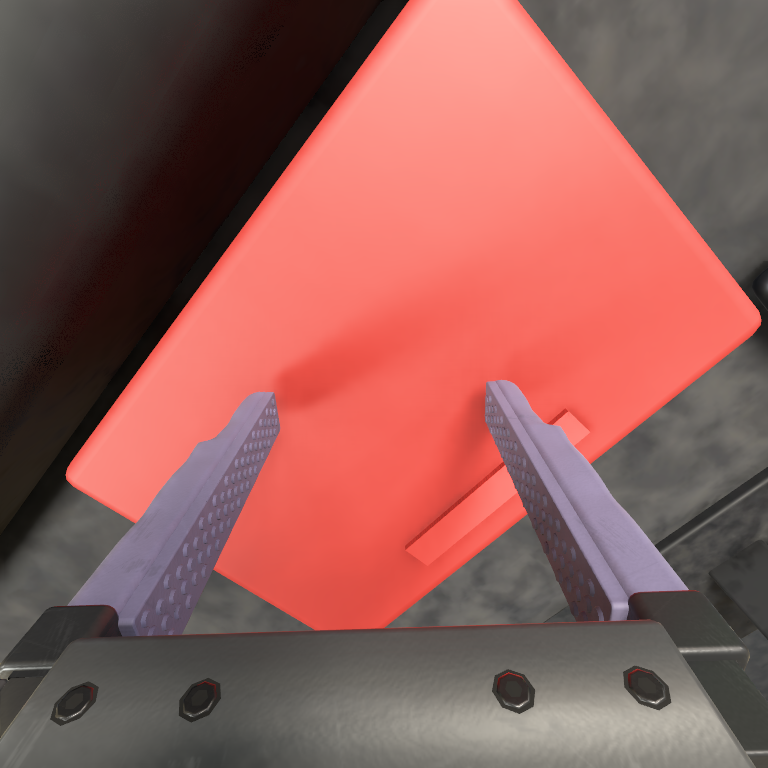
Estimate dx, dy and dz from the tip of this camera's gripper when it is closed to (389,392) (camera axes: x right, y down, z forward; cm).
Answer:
(0.4, -0.5, 1.1)

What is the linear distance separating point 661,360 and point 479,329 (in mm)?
77

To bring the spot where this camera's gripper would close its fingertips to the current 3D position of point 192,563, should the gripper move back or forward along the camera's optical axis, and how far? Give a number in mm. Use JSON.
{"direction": "back", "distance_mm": 74}

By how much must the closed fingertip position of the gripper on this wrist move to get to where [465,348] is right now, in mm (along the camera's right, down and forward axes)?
(34, -23, 4)

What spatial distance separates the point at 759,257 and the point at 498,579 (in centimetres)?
32.1

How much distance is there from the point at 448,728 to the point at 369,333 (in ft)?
0.45

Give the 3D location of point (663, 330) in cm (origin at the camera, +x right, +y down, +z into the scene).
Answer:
(11.1, -2.1, 17.0)

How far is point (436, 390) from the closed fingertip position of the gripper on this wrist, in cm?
2.6

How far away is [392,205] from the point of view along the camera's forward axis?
15.1 cm

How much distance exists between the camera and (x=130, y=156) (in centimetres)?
15.1

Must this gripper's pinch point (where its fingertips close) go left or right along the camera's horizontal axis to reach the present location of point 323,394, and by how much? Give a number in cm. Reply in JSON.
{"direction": "left", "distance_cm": 2.4}

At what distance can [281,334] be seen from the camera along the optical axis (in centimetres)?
16.9

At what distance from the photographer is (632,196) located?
0.15 meters

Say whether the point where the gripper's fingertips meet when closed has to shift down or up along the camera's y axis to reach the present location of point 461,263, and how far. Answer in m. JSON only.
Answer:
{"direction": "up", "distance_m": 0.053}

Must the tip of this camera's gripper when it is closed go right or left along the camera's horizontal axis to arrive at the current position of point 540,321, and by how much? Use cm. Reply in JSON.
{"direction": "right", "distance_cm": 6.3}

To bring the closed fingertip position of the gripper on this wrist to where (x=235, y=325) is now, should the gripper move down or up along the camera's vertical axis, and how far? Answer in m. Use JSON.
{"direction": "up", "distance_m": 0.031}

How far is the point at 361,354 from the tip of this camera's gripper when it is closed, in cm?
2.2

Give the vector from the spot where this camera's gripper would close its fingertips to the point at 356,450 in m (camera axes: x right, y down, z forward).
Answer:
(-0.011, 0.021, 0.021)

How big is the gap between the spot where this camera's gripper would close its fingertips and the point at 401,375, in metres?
0.02

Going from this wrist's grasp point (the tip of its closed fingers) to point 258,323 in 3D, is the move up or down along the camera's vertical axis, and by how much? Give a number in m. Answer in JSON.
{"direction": "up", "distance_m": 0.032}
